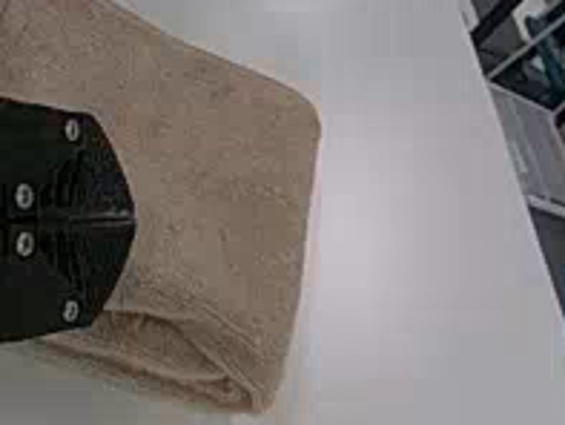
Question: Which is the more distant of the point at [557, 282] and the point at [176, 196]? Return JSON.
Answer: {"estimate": "point at [557, 282]"}

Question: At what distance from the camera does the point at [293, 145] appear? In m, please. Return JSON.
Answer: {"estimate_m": 0.32}

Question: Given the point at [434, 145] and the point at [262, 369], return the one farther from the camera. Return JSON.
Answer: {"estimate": "point at [434, 145]"}

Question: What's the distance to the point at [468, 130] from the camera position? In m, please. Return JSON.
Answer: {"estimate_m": 0.51}

